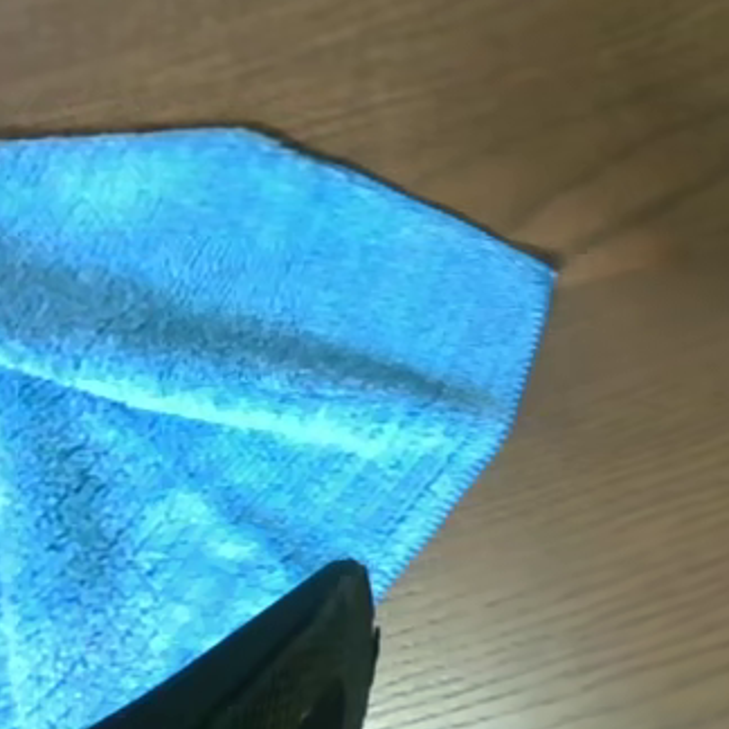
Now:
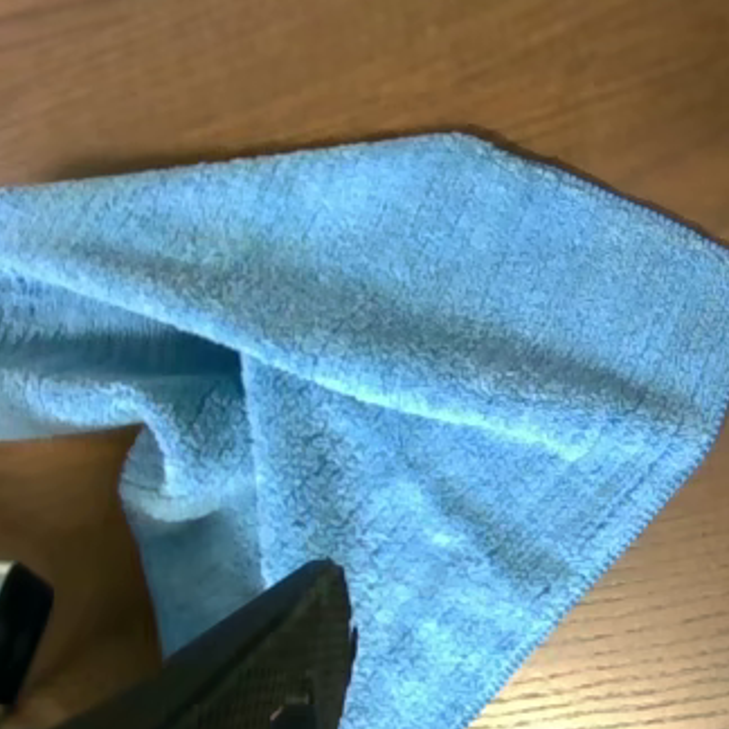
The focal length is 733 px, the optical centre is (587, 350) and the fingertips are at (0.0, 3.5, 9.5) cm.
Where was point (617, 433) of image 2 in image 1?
[416, 426]
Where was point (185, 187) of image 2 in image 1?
out of view
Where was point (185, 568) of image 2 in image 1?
out of view
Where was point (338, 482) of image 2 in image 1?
[103, 499]
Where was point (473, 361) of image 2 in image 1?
[264, 359]
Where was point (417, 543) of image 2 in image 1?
[200, 557]
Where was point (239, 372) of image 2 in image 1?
out of view
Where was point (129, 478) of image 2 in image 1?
out of view
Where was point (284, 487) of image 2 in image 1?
[35, 507]
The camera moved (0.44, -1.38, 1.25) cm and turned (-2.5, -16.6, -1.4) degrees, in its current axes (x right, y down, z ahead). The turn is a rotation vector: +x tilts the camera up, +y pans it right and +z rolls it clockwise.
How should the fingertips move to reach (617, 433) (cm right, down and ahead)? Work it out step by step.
Match in image 1: (416, 426)
Lens distortion: small
With the camera's turn undone = (416, 426) rotated by (2.5, 16.6, 1.4) degrees = (630, 391)
Shift in y = 391 - 433 = -42 px
Pixels from centre = 391 - 350 = 41 px
Depth = (focal length * move down - pixels from centre * move ahead) / shift = (733 * (-1.38) - 41 * 1.25) / (-42) = (-1011.54 - 51.25) / (-42) = -1062.79 / (-42) = 25.3 cm
Right of the camera = (x - centre x) * depth / focal length = (617 - 587) * 25.3 / 733 = 1.0 cm
Down from the camera = (y - centre y) * depth / focal length = (433 - 350) * 25.3 / 733 = 2.9 cm
From the fingertips = (right, down, depth) - fingertips = (1.0, 2.9, 25.3) - (0.0, 3.5, 9.5) = (1.0, -0.6, 15.8) cm
Between the fingers? no
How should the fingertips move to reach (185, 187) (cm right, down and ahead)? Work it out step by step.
Match in image 1: out of view, so can't triangulate
Estimated depth: about 28.8 cm
Right of the camera: about -16.0 cm
Down from the camera: about -6.4 cm
From the fingertips = (right, down, depth) - fingertips = (-16.0, -6.4, 28.8) - (0.0, 3.5, 9.5) = (-16.0, -9.9, 19.3) cm
Between the fingers? no
